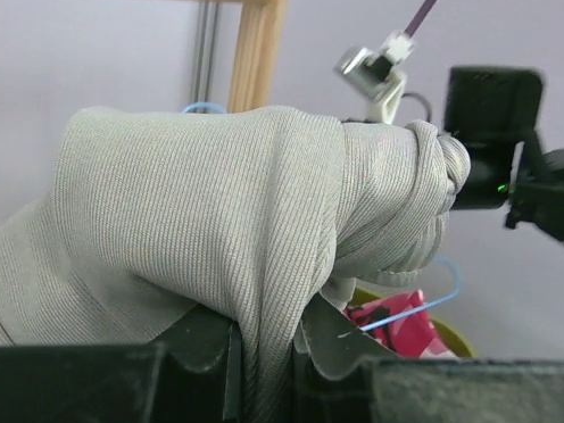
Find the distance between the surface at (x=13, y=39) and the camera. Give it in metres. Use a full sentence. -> The distance between the lens and the surface at (x=13, y=39) is 0.575 metres.
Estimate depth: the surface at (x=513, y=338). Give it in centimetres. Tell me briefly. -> The surface at (x=513, y=338) is at a depth of 75.9 centimetres.
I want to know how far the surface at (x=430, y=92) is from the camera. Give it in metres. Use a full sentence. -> Seen from the camera, the surface at (x=430, y=92) lies at a depth of 0.699 metres.
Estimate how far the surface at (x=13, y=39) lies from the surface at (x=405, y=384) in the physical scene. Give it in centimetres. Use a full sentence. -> In the real scene, the surface at (x=405, y=384) and the surface at (x=13, y=39) are separated by 70.0 centimetres, point to point.
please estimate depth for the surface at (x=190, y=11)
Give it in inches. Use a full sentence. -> The surface at (x=190, y=11) appears at a camera distance of 32.6 inches.
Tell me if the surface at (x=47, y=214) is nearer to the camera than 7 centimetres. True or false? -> false
